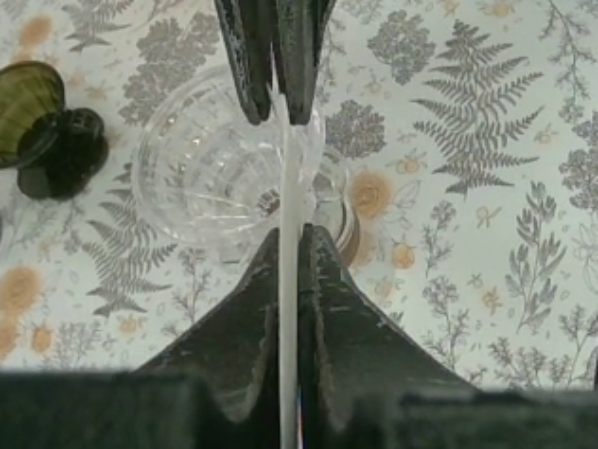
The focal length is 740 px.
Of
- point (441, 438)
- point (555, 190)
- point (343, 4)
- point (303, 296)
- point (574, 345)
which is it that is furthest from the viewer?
point (343, 4)

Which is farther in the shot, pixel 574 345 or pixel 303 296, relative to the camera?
pixel 574 345

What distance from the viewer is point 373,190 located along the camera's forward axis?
0.572m

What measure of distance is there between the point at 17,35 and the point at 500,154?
528 millimetres

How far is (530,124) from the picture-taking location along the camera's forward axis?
55.0cm

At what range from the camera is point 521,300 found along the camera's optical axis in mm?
506

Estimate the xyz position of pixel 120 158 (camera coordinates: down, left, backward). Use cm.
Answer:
(-6.1, 16.1, -66.7)

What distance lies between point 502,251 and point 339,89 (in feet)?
0.639

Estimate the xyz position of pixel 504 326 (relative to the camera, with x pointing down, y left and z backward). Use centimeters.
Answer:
(6.7, -13.8, -50.4)

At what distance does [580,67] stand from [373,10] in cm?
18.4

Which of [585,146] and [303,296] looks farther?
[585,146]

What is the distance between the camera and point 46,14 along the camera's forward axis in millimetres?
777

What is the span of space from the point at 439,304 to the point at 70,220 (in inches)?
13.15

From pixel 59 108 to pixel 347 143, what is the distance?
237 millimetres

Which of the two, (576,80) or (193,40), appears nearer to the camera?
(576,80)

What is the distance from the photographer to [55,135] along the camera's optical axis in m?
0.610

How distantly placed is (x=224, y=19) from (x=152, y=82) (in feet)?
1.783

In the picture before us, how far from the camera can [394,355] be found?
3.39 inches

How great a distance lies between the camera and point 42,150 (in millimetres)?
607

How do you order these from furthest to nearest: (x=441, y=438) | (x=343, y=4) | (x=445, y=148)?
(x=343, y=4), (x=445, y=148), (x=441, y=438)

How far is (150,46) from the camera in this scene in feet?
2.324

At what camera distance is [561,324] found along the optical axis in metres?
0.493

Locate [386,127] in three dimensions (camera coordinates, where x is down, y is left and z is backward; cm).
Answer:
(-7.8, -7.0, -58.9)
